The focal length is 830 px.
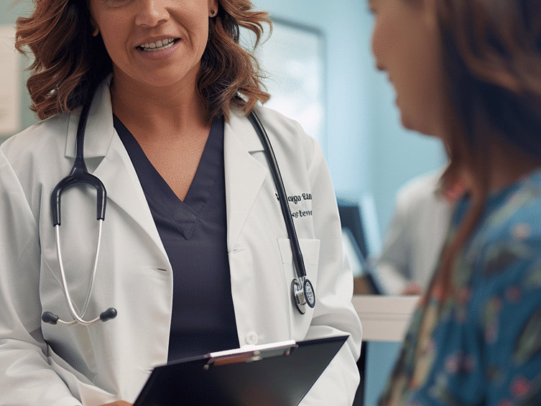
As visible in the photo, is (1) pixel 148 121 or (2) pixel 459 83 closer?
(2) pixel 459 83

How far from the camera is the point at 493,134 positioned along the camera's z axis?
1.85ft

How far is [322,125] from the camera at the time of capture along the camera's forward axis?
3303 millimetres

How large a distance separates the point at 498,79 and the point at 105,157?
0.80 metres

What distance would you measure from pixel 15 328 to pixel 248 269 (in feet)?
1.11

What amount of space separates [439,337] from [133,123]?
846 mm

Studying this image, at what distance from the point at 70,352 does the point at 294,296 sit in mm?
333

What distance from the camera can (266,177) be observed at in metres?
1.29

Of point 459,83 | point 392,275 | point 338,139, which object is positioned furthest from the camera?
point 338,139

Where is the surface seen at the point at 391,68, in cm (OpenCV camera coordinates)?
(9, -10, 61)

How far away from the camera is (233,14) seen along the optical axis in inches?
53.0

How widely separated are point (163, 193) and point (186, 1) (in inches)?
11.4

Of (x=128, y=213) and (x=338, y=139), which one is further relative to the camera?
(x=338, y=139)

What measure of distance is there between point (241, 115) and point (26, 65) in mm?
1741

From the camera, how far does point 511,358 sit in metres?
0.50

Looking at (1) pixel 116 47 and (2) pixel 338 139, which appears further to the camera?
(2) pixel 338 139

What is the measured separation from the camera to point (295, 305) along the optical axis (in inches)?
48.9

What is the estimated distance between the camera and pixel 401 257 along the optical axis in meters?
2.46

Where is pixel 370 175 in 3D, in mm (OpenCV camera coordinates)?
(407, -112, 3427)

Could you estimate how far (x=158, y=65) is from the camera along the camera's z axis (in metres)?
1.20

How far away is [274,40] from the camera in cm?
305

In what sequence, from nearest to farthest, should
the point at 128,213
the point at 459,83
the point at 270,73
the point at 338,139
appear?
1. the point at 459,83
2. the point at 128,213
3. the point at 270,73
4. the point at 338,139

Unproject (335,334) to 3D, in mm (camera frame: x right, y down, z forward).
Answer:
(100, 203, 1297)
